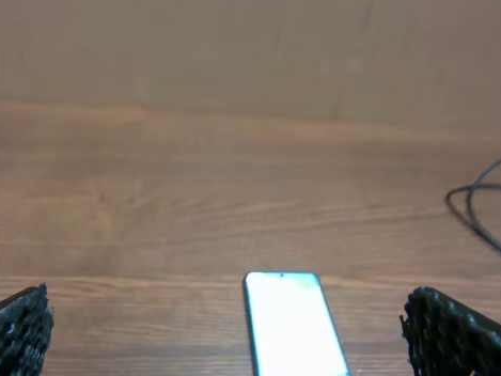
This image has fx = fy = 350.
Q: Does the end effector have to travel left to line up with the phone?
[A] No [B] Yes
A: [A] No
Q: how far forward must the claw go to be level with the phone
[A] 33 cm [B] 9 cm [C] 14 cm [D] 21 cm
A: [C] 14 cm
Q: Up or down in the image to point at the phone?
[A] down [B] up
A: [A] down
